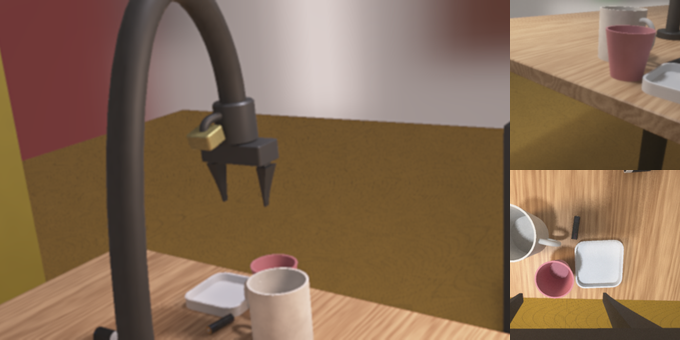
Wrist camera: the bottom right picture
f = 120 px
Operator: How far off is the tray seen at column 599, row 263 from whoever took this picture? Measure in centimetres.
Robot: 30.3cm
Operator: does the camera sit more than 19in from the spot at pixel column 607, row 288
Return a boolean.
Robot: False
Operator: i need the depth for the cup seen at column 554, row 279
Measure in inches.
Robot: 11.2in
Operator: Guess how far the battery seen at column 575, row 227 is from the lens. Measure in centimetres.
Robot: 27.1cm
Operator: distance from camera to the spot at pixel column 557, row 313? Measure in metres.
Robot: 1.181m
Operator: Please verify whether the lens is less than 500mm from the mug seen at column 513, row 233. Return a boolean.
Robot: True
